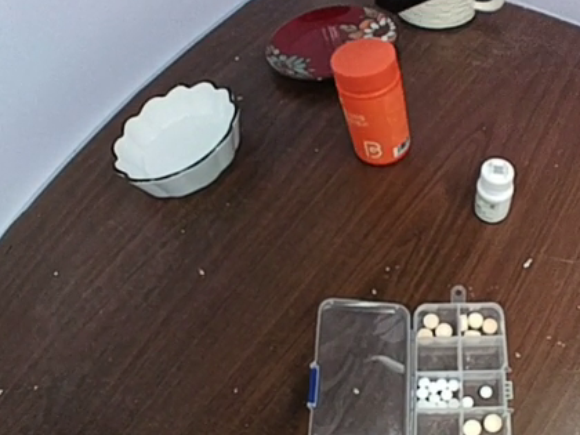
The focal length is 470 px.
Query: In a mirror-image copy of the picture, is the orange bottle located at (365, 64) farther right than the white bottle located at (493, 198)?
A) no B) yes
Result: B
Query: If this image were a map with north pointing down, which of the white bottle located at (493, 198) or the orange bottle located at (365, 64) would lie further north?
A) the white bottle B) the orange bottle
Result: A
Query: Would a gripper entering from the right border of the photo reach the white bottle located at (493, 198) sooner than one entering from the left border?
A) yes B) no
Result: A
